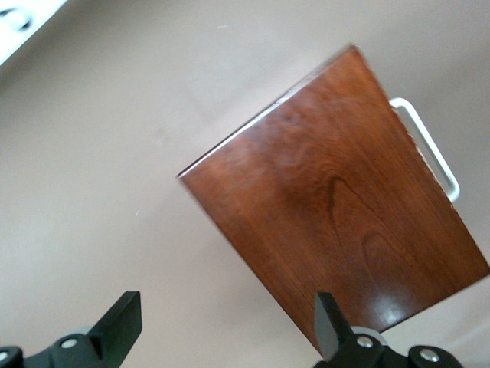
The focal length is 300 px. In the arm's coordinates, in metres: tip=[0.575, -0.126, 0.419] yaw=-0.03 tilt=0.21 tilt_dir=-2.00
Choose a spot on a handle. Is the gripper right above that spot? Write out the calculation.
Handle: pixel (445, 170)
Spot straight below the gripper: (252, 189)
Offset right in the image ≈ 0.261 m
Offset up in the image ≈ 0.010 m
Image right, in the arm's axes = (cos(yaw), sin(yaw)) = (cos(-0.03), sin(-0.03)) = (1.000, -0.030)
Image up, in the arm's axes = (-sin(yaw), cos(yaw)) = (0.030, 1.000)
Move = offset right · image right + offset up · image up = 0.261 · (1.000, -0.030) + 0.010 · (0.030, 1.000) = (0.261, 0.002) m
Goal = tip + move = (0.575, -0.126) + (0.261, 0.002) = (0.836, -0.124) m
Distance to move = √(0.261² + 0.002²) = 0.261 m
Lined up (within 0.02 m)? 0.261 ≥ 0.02, so no
